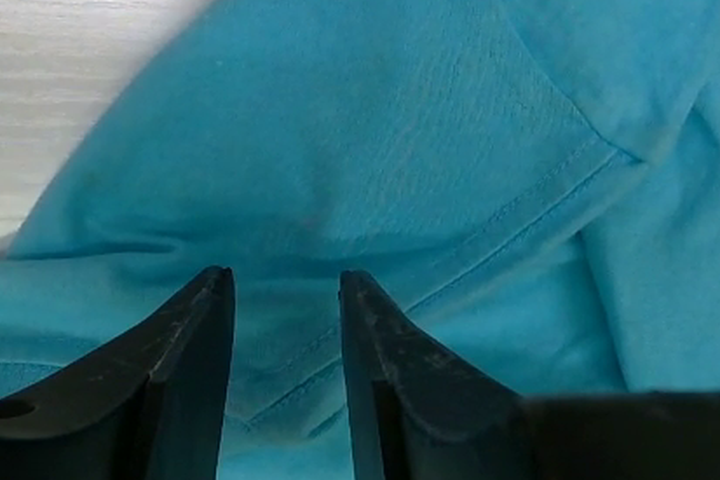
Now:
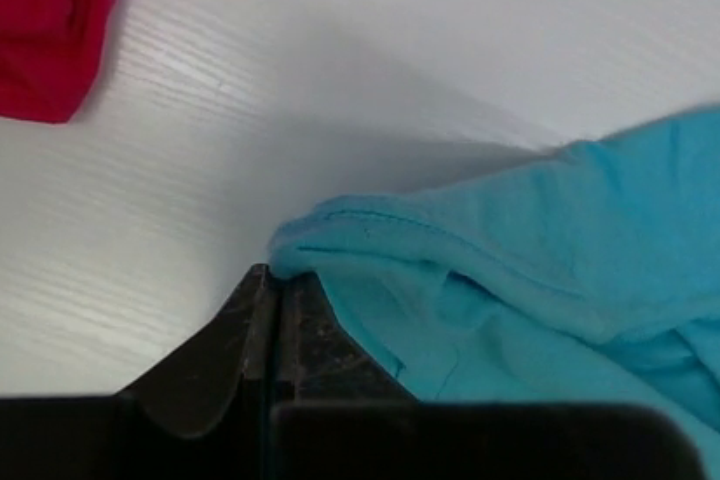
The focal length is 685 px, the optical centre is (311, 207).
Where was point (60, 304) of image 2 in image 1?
out of view
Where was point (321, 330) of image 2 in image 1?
on the gripper
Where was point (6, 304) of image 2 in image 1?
out of view
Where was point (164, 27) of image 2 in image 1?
out of view
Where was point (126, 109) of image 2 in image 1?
out of view
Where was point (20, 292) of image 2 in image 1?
out of view
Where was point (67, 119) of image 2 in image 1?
out of view
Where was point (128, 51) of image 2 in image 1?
out of view
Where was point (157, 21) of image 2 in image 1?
out of view
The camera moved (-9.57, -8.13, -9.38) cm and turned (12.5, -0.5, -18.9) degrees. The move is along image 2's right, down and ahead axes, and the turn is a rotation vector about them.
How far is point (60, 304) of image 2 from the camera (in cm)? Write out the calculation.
Match in image 1: out of view, so can't triangulate
Depth ≈ 25.7 cm
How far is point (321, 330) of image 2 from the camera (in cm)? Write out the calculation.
Match in image 1: it moves with the camera, so can't triangulate
Depth ≈ 10.5 cm
